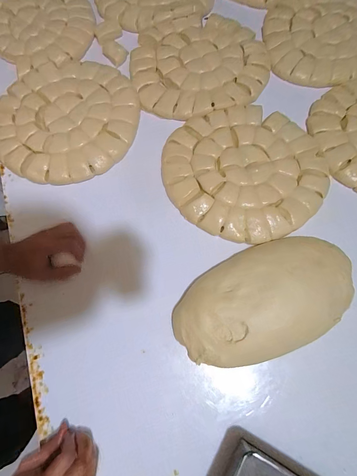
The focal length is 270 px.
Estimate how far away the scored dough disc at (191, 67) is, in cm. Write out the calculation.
Endpoints: (129, 67), (270, 67)
Actual size: about 32.2 cm
Apparent size = 270 - 129 = 141 px
Depth = focal length * actual size / apparent size = 270 * 32.2 / 141 = 61.7 cm
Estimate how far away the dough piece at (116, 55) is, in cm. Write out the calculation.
Endpoints: (104, 42), (124, 62)
Actual size: about 6.7 cm
Apparent size = sqrt((124 - 104)^2 + (62 - 42)^2) = 28 px
Depth = focal length * actual size / apparent size = 270 * 6.7 / 28 = 64.6 cm
